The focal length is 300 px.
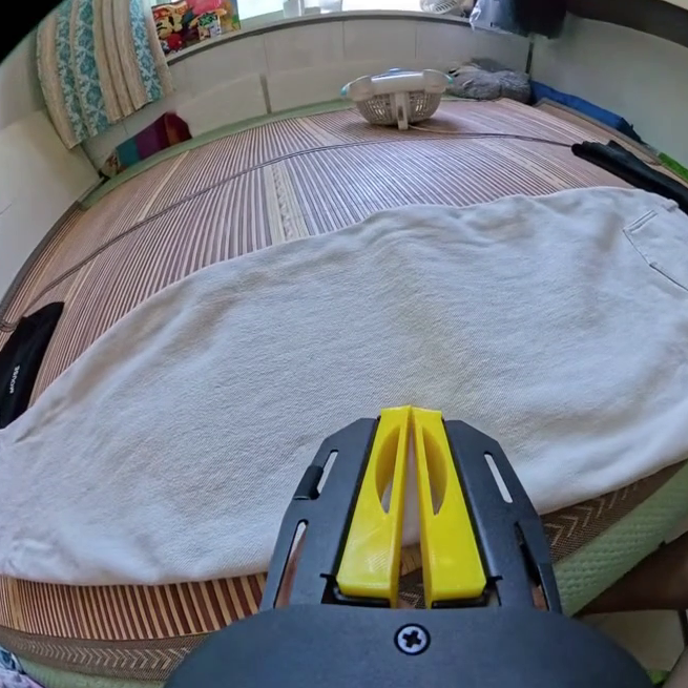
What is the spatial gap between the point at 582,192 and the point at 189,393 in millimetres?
594

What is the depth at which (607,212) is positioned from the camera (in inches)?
12.95

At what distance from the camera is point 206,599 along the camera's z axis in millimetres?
160

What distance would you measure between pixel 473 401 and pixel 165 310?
313 mm

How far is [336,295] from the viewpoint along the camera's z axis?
0.935ft

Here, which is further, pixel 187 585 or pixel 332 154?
pixel 332 154

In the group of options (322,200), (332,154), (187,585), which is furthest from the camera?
(332,154)

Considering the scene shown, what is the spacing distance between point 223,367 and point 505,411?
0.771ft

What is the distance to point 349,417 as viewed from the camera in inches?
8.44

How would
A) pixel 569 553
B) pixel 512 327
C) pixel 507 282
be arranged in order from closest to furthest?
pixel 569 553, pixel 512 327, pixel 507 282

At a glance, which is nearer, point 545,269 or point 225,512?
point 225,512

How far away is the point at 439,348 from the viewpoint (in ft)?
0.761

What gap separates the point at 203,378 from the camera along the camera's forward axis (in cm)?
25.0

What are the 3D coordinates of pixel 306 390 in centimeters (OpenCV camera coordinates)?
(-3.0, 3.5, 23.2)

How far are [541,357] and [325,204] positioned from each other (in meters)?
0.376

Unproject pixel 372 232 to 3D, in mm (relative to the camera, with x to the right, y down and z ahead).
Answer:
(27, -122, 317)

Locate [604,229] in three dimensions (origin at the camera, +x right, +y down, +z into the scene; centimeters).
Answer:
(35.6, -19.2, 31.0)

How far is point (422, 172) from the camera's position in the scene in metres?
0.500

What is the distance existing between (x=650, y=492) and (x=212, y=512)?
362 millimetres

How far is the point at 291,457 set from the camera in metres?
0.203

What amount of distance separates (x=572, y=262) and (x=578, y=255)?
0.019 metres

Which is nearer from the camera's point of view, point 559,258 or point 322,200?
point 559,258

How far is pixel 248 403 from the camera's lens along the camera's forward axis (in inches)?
9.09
